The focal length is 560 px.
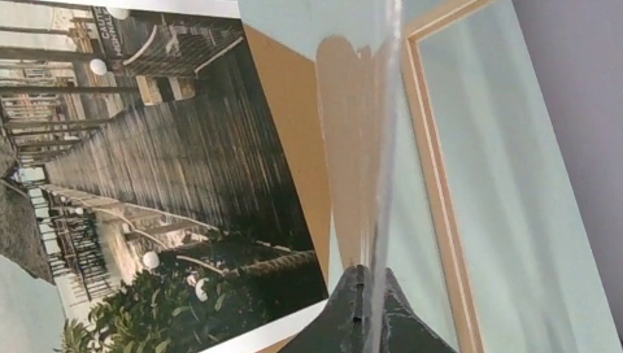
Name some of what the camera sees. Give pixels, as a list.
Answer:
- thin clear pane (373, 91)

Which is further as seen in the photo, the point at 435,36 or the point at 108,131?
the point at 435,36

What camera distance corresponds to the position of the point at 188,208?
43.7cm

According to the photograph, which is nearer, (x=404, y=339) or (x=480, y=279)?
(x=404, y=339)

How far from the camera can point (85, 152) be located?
400 mm

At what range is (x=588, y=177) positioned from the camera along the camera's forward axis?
95.4 cm

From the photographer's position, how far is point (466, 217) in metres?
0.68

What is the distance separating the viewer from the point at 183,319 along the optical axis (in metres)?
0.41

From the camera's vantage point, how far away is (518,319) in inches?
27.27

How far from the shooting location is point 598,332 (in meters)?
0.83

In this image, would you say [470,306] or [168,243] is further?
[470,306]

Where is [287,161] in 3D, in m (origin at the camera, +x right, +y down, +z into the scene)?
(-0.020, -0.013, 0.515)

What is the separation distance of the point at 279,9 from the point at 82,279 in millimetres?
324

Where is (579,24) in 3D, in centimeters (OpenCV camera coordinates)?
(47.2, -26.9, 94.7)

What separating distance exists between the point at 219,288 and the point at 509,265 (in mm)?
439

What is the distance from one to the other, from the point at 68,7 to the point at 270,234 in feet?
0.73

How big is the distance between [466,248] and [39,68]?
18.83 inches

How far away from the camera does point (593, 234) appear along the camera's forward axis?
0.96 metres
